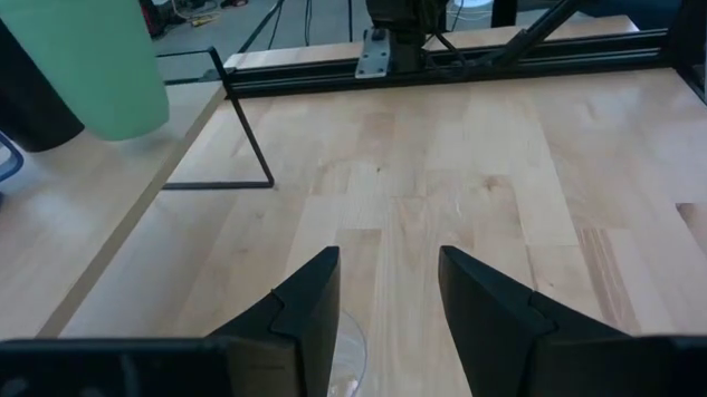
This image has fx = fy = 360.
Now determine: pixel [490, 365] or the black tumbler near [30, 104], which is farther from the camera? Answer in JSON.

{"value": "black tumbler near [30, 104]"}

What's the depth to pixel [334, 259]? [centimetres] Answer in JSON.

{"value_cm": 9.5}

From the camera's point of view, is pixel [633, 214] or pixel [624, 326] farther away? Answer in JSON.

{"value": "pixel [633, 214]"}

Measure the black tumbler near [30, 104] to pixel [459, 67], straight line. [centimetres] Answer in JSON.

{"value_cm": 50.7}

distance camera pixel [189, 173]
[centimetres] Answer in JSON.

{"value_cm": 51.3}

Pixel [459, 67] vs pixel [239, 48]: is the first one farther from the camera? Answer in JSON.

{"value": false}

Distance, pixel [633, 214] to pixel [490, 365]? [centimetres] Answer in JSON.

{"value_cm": 36.2}

